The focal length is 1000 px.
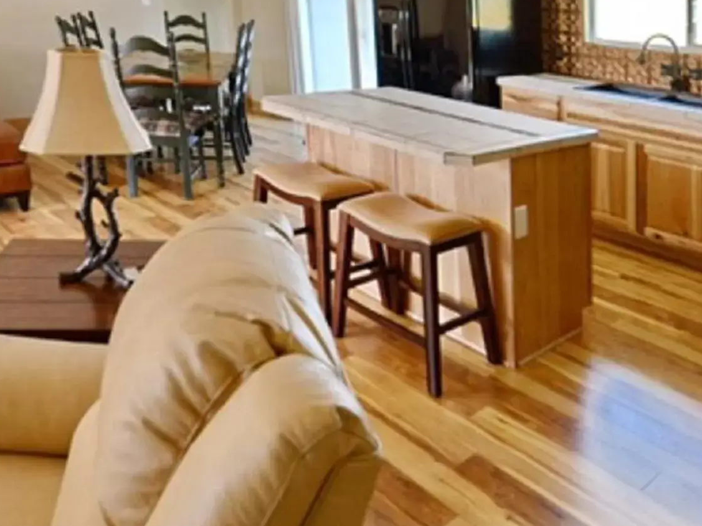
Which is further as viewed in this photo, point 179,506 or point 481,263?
point 481,263

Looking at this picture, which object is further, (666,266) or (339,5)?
(339,5)

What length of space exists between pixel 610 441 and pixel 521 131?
3.83ft

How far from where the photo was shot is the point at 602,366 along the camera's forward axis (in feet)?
12.1

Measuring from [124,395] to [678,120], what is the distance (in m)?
3.72

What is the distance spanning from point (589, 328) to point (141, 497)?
9.72 ft

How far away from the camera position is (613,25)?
18.3 ft

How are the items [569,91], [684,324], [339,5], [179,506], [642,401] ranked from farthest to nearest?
[339,5], [569,91], [684,324], [642,401], [179,506]

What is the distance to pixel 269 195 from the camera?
4579 mm

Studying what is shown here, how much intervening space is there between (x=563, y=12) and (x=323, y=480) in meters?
5.00

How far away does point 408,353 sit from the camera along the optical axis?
3.84 metres

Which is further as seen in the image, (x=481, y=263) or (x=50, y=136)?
(x=481, y=263)

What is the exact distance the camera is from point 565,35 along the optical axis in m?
5.76

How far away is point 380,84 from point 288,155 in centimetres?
143

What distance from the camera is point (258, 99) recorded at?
371 inches

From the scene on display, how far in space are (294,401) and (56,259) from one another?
211cm

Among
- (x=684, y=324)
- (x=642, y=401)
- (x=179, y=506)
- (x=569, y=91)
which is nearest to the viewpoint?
(x=179, y=506)

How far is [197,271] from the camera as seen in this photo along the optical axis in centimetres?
158

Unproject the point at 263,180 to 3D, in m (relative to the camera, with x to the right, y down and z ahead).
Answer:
(-0.37, -0.35, 4.20)

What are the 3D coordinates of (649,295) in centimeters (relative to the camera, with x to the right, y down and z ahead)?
(128, 14, 443)

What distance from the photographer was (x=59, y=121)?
8.65ft

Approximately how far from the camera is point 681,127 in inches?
181

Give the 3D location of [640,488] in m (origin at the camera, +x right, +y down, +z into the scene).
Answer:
(0.81, 0.64, 2.89)
